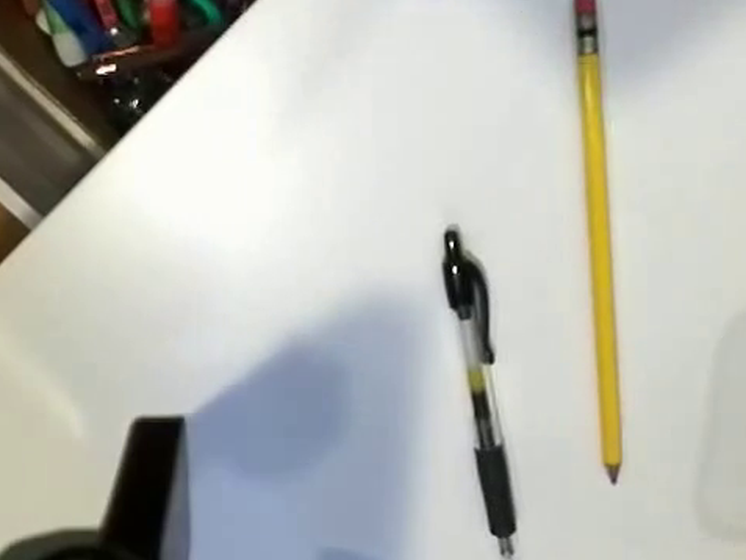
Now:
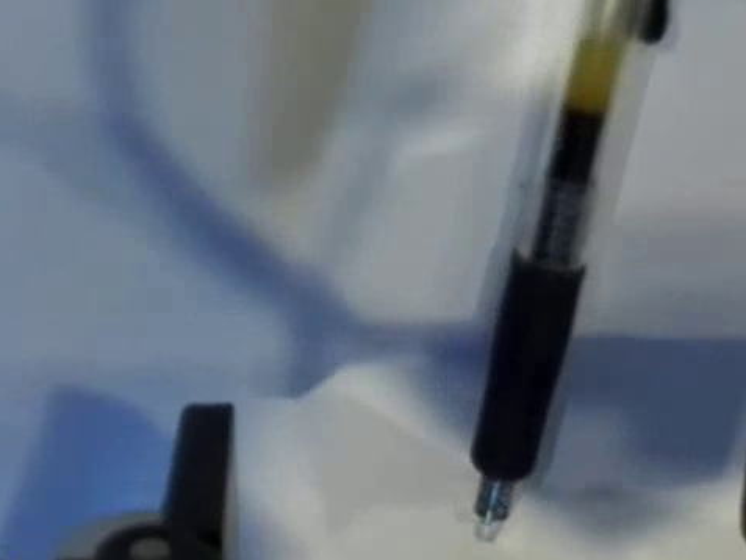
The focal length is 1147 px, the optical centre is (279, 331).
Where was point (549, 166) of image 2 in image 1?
[473, 414]
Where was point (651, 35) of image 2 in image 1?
[489, 362]
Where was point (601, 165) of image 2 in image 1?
[491, 410]
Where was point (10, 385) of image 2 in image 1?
[300, 556]
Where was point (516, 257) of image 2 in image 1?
[475, 449]
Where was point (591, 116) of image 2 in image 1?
[481, 395]
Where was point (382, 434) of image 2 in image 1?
[453, 533]
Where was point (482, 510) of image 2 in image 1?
[502, 553]
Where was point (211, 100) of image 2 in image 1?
[346, 427]
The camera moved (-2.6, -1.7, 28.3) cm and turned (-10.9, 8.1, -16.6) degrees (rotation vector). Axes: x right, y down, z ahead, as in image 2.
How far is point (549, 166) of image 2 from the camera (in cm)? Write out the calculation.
Match in image 1: (473, 414)
Lens distortion: small
Without the rotation = (473, 414) rotated by (10.9, -8.1, 16.6) degrees = (311, 226)
Parallax in x = 311 − 549 = -238 px
Pixels from centre = 311 − 279 = 32 px
Depth = (focal length × move right − pixels from centre × move ahead) / parallax = (1147 × (-2.6) − 32 × 28.3) / (-238) = (-2982.2 − 905.6) / (-238) = -3887.8 / (-238) = 16.3 cm
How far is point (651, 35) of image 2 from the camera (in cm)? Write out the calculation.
Match in image 1: (489, 362)
Lens distortion: small
Without the rotation = (489, 362) rotated by (10.9, -8.1, 16.6) degrees = (341, 181)
Parallax in x = 341 − 651 = -310 px
Pixels from centre = 341 − 279 = 62 px
Depth = (focal length × move right − pixels from centre × move ahead) / parallax = (1147 × (-2.6) − 62 × 28.3) / (-310) = (-2982.2 − 1754.6) / (-310) = -4736.8 / (-310) = 15.3 cm
